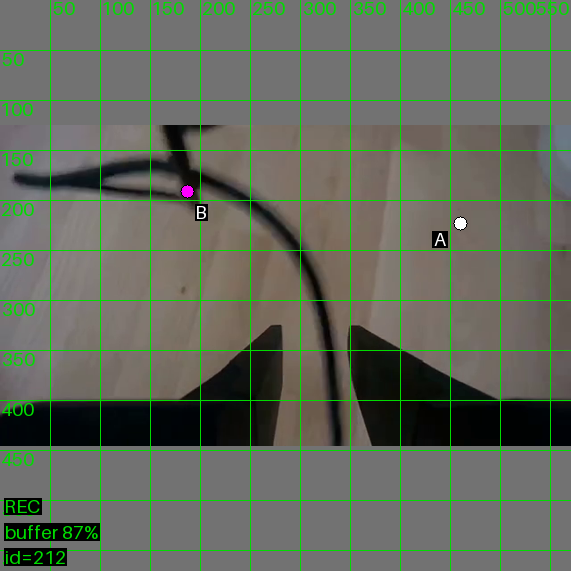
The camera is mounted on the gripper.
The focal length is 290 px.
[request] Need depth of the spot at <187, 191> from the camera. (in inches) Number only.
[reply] 9.8
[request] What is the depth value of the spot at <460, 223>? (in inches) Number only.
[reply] 9.6
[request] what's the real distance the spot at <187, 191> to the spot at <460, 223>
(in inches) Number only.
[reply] 9.2
